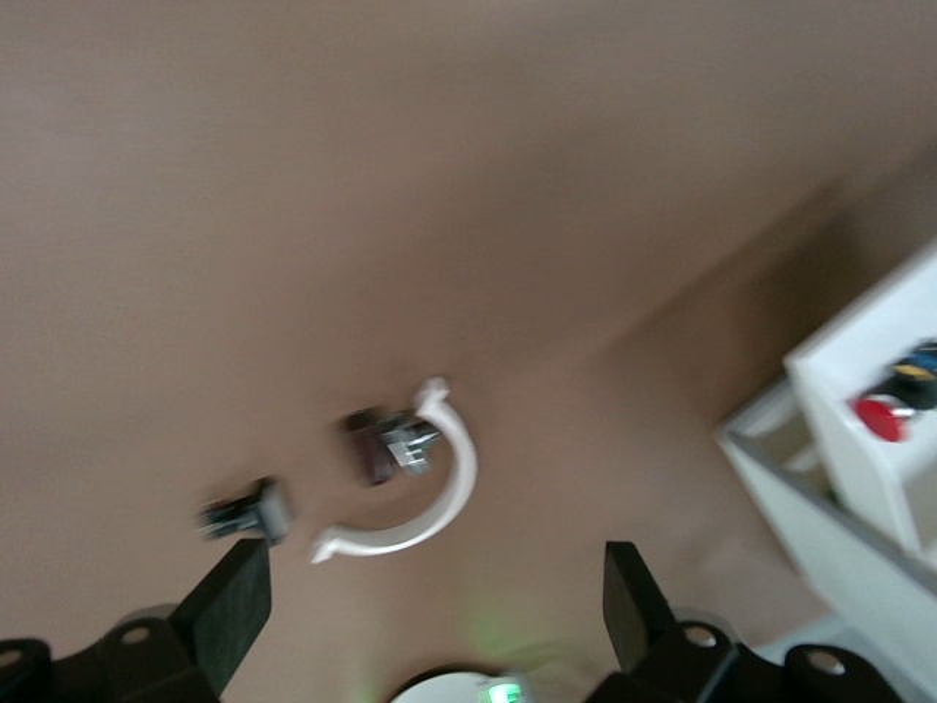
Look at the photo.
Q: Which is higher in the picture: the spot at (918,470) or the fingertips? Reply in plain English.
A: The spot at (918,470) is higher in the picture.
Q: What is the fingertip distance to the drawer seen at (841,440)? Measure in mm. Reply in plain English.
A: The separation between the fingertips and the drawer seen at (841,440) measures 379mm.
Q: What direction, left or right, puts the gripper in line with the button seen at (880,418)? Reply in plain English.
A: With respect to the fingers, the button seen at (880,418) is located on the right.
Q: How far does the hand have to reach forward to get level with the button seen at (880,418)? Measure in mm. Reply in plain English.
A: The approach-axis offset between the TCP and the button seen at (880,418) is 242mm.
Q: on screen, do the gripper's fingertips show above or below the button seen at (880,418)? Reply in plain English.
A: The gripper's fingertips appear below the button seen at (880,418) in the photo.
